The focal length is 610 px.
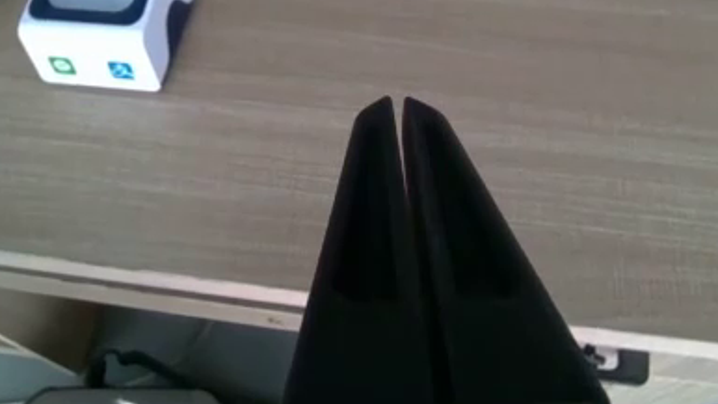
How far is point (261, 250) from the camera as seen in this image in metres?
0.397

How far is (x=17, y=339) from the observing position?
2.966ft

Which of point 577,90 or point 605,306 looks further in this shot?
point 577,90

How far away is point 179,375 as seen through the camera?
3.380ft

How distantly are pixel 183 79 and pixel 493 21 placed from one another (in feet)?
0.833

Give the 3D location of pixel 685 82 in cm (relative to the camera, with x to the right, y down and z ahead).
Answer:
(24.9, -9.1, 46.4)

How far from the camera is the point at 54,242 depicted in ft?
1.302

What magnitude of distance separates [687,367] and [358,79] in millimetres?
314

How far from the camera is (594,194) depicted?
1.377 ft

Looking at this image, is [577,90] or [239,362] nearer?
[577,90]

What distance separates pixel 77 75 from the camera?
0.441 meters

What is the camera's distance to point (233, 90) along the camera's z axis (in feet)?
1.495

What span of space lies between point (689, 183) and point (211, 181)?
1.081 feet

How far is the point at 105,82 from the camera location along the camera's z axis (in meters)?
0.445

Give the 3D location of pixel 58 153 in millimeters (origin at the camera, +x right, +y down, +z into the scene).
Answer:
(-214, -35, 427)

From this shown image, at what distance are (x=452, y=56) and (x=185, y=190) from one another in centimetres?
22.8

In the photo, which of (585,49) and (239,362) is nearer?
(585,49)

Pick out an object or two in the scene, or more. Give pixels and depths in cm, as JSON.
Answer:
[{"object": "scanner", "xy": [103, 4], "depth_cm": 41.8}]
